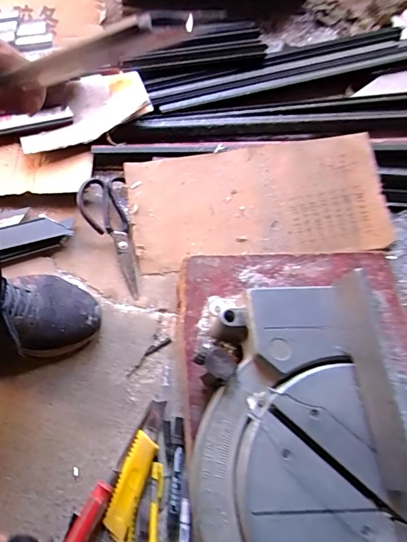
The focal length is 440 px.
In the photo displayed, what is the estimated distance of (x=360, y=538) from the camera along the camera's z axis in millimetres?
512

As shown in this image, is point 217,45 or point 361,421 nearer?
point 361,421

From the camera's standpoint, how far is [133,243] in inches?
26.93

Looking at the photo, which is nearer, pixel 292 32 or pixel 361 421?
pixel 361 421

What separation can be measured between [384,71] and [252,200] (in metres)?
0.385

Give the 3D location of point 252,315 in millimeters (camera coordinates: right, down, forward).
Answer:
(52, 50, 579)

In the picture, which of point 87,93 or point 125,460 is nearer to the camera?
point 125,460

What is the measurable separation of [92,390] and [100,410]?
1.12 inches

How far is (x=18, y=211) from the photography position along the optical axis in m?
0.670

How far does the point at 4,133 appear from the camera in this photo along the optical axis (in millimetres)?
708

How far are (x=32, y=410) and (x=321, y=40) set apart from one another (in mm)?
853

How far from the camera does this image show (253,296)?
598mm

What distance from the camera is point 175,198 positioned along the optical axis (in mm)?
713

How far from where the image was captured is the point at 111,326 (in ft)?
2.112

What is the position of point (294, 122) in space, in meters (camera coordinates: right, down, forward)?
(0.146, -0.262, 0.789)

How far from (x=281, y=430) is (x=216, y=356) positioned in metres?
0.102

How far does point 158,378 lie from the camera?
632mm

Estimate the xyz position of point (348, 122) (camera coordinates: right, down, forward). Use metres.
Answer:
(0.237, -0.261, 0.806)

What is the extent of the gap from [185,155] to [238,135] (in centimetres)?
10.6

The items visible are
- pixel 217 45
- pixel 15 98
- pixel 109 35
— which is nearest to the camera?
pixel 109 35

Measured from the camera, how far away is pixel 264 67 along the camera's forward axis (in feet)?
2.708

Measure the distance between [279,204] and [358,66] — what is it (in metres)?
0.346

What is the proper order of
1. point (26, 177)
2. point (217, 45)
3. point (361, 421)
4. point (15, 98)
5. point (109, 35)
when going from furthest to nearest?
point (217, 45) → point (26, 177) → point (361, 421) → point (15, 98) → point (109, 35)
